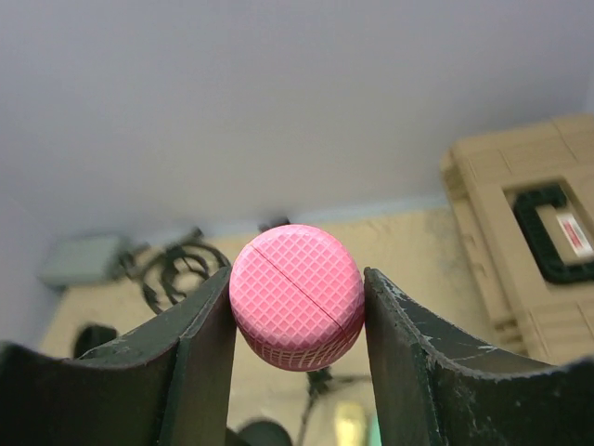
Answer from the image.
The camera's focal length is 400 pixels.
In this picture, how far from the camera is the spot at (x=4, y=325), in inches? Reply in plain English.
The distance between the lens and the spot at (x=4, y=325) is 35.1 inches.
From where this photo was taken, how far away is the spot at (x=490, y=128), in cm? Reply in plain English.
The spot at (x=490, y=128) lies at roughly 70.8 centimeters from the camera.
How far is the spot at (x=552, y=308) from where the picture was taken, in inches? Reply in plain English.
The spot at (x=552, y=308) is at a depth of 16.3 inches.
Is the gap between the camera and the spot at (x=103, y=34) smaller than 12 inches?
no
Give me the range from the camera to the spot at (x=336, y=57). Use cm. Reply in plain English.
The range from the camera to the spot at (x=336, y=57) is 63.9 centimeters.
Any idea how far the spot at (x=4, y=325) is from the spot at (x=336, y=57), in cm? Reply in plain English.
As the crow flies, the spot at (x=4, y=325) to the spot at (x=336, y=57) is 89.8 centimeters.
